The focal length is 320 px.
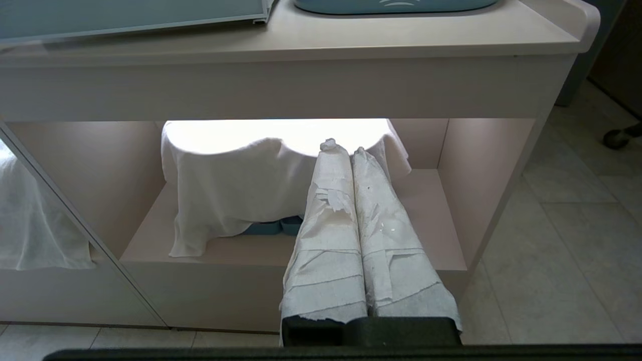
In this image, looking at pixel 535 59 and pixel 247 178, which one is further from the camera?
pixel 247 178

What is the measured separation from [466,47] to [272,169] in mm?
432

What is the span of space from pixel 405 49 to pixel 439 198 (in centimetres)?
57.3

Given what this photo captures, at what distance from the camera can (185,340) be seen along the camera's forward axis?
102.2 centimetres

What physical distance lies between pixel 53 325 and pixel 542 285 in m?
1.691

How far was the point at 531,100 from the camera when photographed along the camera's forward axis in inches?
17.24

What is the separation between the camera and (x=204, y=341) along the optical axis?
1019mm

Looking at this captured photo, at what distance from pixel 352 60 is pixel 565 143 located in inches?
67.81

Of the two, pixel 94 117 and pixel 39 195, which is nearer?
pixel 94 117

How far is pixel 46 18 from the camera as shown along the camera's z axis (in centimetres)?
45.1

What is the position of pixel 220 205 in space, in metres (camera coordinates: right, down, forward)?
(-0.231, 0.058, 0.737)

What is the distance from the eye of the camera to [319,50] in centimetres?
39.8

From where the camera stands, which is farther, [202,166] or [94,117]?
[202,166]

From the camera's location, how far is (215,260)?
30.40 inches

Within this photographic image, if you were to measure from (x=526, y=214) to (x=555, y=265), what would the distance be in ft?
0.764

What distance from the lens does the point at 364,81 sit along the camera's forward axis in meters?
0.428

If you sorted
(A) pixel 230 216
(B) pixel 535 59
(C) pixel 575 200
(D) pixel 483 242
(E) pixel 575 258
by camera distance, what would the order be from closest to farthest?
(B) pixel 535 59 → (D) pixel 483 242 → (A) pixel 230 216 → (E) pixel 575 258 → (C) pixel 575 200

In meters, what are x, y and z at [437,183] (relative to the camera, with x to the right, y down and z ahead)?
(0.327, 0.009, 0.923)

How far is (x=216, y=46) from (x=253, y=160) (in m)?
0.294

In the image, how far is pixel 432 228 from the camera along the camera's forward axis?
809 millimetres

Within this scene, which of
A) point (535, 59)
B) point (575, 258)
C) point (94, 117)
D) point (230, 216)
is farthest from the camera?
point (575, 258)

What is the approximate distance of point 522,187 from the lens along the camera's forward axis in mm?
1443

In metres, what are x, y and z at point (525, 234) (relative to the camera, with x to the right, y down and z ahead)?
(0.807, 0.217, 1.283)
